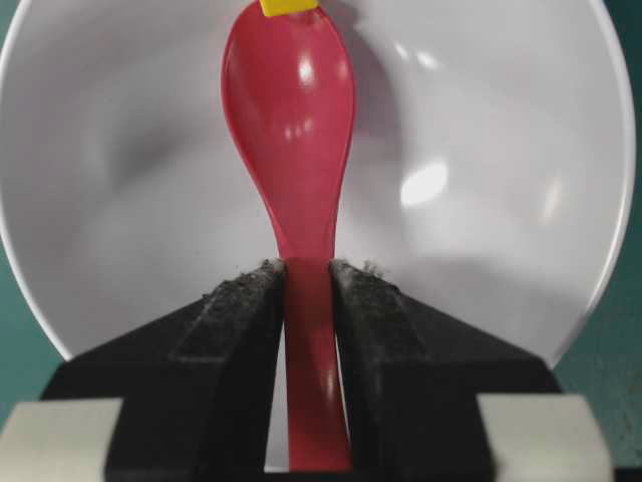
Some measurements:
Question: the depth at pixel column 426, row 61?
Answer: ~19.0 centimetres

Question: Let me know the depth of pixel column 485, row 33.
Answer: ~17.3 centimetres

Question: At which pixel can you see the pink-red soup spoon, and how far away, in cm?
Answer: column 294, row 132, 17.5 centimetres

